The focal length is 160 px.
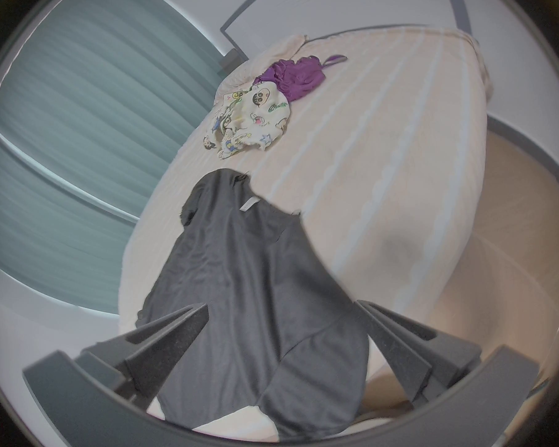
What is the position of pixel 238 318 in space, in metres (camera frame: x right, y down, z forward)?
(-0.056, 0.130, 0.196)

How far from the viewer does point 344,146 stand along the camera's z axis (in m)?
0.22

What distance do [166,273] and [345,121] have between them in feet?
1.70

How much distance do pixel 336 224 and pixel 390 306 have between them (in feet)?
0.35

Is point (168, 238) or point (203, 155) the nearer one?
point (168, 238)

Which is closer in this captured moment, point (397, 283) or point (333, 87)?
point (397, 283)

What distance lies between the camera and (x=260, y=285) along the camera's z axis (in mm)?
200

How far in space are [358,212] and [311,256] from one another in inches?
2.92

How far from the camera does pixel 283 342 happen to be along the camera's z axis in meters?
0.15

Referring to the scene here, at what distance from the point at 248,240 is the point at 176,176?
2.330 ft

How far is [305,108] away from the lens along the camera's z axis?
320mm

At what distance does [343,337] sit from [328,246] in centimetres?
9.7

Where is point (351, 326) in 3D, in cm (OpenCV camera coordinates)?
(6.9, 9.7, 12.7)

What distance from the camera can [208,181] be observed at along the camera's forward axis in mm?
379

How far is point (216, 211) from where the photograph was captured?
0.33 metres

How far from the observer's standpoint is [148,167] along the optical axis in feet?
3.83

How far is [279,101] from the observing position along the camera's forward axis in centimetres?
34.8

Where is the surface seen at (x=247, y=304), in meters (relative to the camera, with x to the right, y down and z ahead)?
(-0.044, 0.109, 0.199)

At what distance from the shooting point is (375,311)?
0.233 ft

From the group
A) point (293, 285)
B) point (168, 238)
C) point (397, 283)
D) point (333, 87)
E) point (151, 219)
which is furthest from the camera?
point (151, 219)

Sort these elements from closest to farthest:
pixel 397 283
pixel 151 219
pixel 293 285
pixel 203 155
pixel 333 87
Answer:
pixel 397 283, pixel 293 285, pixel 333 87, pixel 203 155, pixel 151 219

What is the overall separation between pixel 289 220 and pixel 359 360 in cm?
17.8

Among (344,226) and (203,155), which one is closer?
(344,226)
